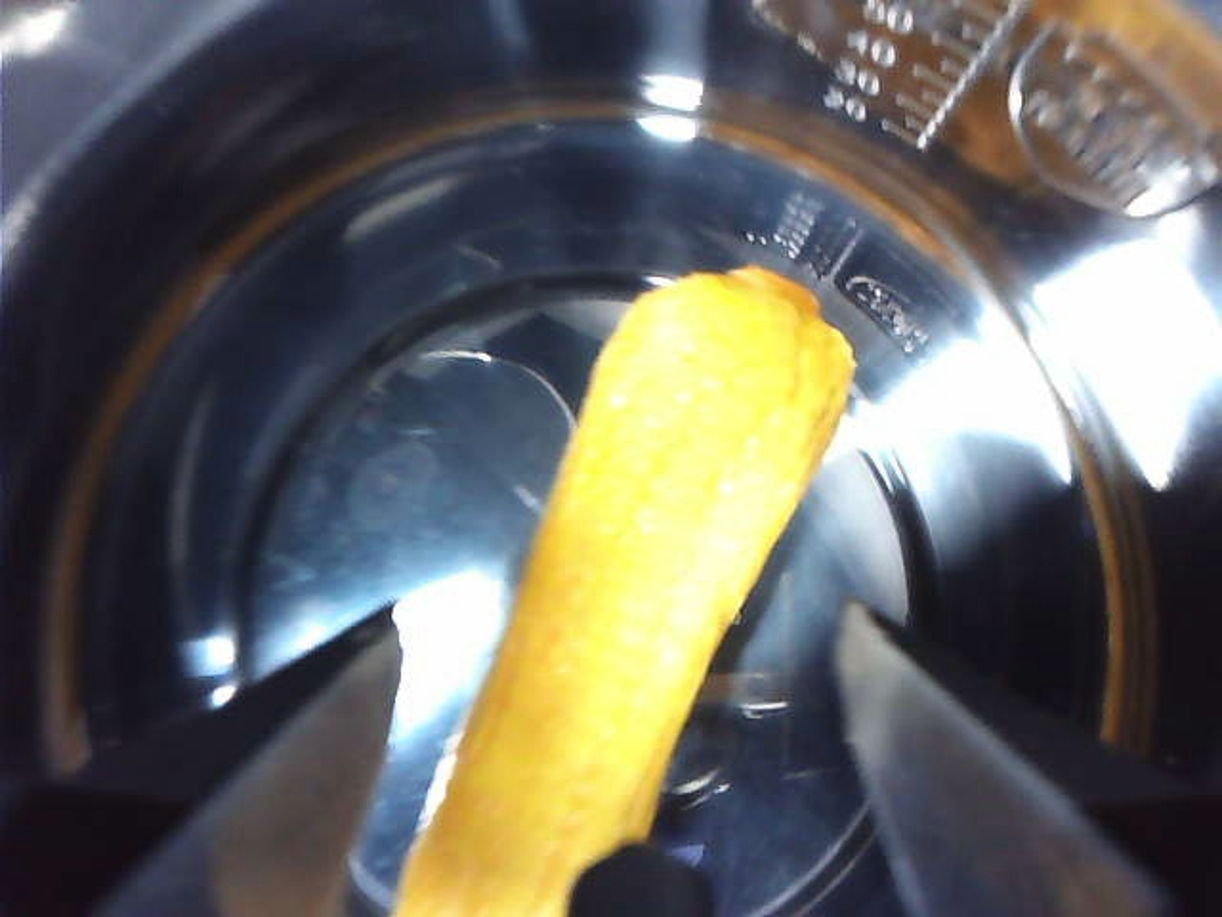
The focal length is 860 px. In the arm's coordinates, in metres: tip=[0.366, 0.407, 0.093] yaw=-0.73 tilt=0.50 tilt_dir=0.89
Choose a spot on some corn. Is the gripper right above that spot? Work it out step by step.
Corn: at (640, 610)
Going straight down, the gripper lands at: (625, 622)
Error right in the image ≈ 0.002 m
Error up in the image ≈ 0.002 m
Image right, in the arm's axes = (cos(yaw), sin(yaw)) = (cos(-0.73), sin(-0.73)) = (0.745, -0.667)
Image up, in the arm's axes = (-sin(yaw), cos(yaw)) = (0.667, 0.745)
Move = error right × image right + error up × image up = 0.002 × (0.745, -0.667) + 0.002 × (0.667, 0.745) = (0.003, 0.000) m
Goal = tip + move = (0.366, 0.407) + (0.003, 0.000) = (0.369, 0.407) m
Length of the move = √(0.003² + 0.000²) = 0.003 m
Lined up (within 0.02 m)? 0.003 < 0.02, so yes
